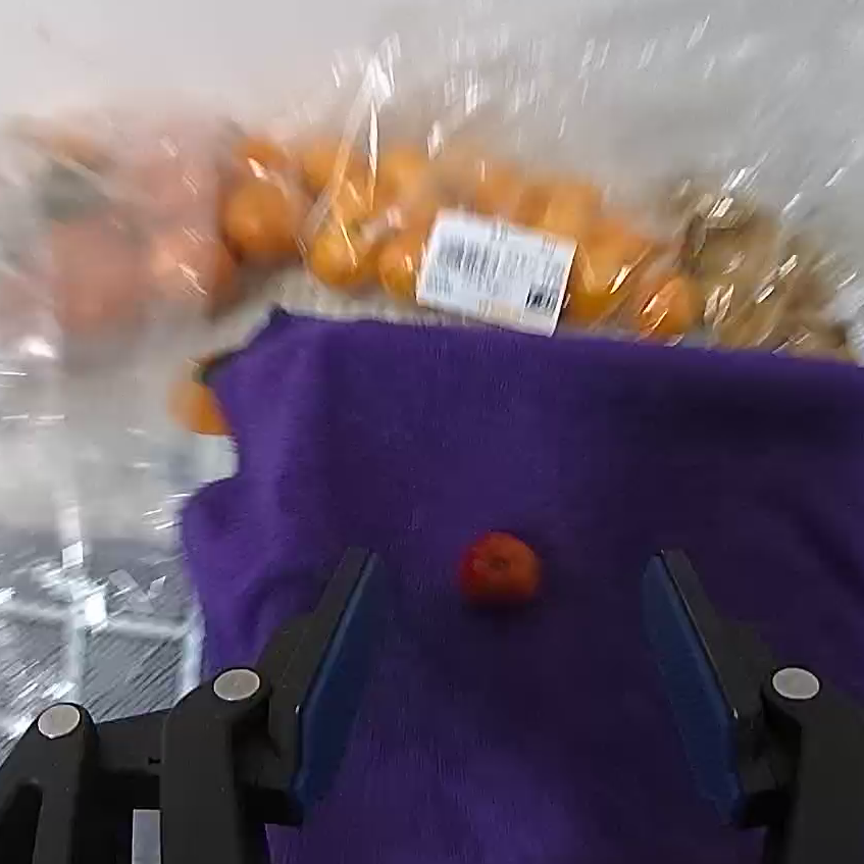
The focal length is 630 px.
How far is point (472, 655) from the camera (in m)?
0.170
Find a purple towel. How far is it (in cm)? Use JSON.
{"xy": [511, 849], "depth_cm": 13.8}
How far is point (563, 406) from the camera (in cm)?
20.8
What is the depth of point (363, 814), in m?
0.128
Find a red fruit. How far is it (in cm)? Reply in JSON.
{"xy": [500, 568], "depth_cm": 17.2}
